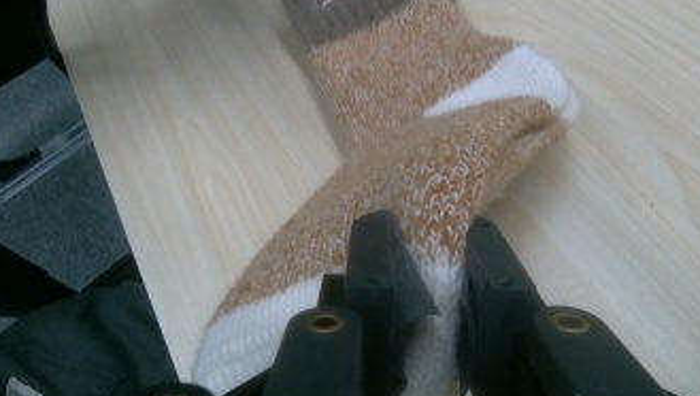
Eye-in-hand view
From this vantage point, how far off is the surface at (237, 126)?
Its depth is about 30.0 cm.
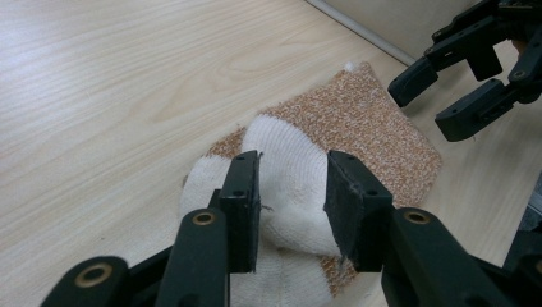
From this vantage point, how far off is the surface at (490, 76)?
Its depth is about 23.7 cm.
